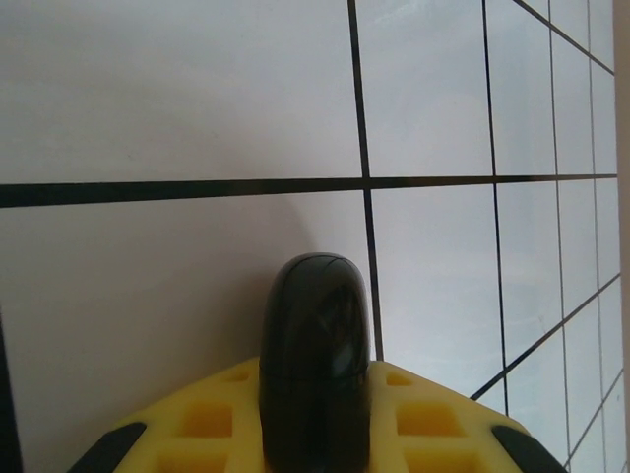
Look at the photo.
Q1. Depth estimate for pixel 516,207, please. No need to be exact.
A1. Roughly 21 cm.

Q2. Depth estimate for pixel 237,306, please. No need to be exact.
A2. Roughly 10 cm.

Q3. Depth estimate for pixel 217,232, please. No need to be exact.
A3. Roughly 9 cm.

Q4. Depth estimate for pixel 314,290, please. No need to be exact.
A4. Roughly 7 cm.

Q5. Depth estimate for pixel 407,207, please. No need to be exact.
A5. Roughly 14 cm.

Q6. Depth estimate for pixel 74,53, please. No need to be exact.
A6. Roughly 7 cm.

